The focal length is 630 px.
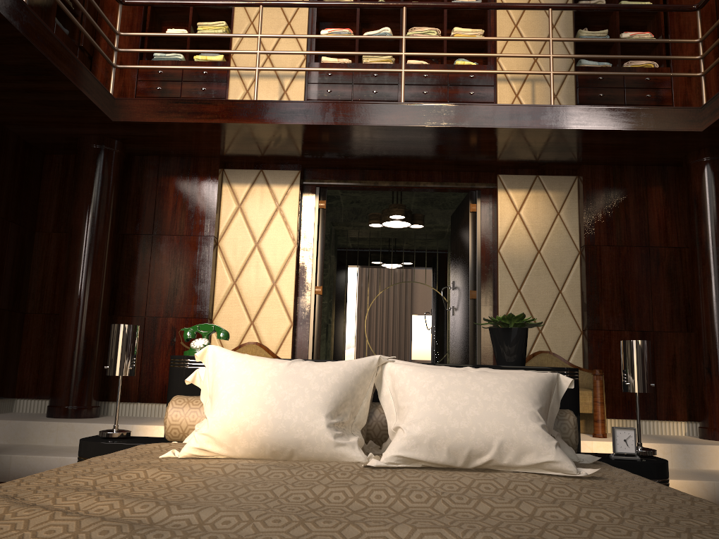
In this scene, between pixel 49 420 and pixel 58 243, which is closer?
pixel 49 420

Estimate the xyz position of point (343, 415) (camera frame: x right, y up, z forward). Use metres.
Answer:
(-0.04, -0.38, 1.62)

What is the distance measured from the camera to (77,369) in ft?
13.5

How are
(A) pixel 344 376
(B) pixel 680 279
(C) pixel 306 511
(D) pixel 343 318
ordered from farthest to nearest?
(D) pixel 343 318 > (B) pixel 680 279 > (A) pixel 344 376 > (C) pixel 306 511

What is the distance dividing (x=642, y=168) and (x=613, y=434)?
3123 millimetres

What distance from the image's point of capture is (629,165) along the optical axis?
4.61 metres

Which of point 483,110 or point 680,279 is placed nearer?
point 483,110

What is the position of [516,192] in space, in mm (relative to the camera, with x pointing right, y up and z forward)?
(1179, 574, 4691)

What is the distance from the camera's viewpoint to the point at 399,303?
6508 mm

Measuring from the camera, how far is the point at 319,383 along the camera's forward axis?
1619 mm

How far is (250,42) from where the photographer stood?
4.97 m

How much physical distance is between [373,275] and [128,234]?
8.84 ft

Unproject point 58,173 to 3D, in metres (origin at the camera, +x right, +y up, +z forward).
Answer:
(-2.28, 0.73, 4.74)

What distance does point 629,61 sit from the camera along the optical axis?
5.24 meters

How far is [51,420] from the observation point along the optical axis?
12.8 feet

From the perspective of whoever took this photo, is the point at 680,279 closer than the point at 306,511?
No

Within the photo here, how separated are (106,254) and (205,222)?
0.73 m

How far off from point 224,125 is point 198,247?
0.97 meters

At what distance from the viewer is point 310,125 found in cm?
407

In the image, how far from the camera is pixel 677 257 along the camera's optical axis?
14.7 ft

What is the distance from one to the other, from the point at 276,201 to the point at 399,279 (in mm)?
2181

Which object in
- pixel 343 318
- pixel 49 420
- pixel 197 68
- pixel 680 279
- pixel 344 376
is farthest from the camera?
pixel 343 318

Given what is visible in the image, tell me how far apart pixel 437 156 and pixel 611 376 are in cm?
198
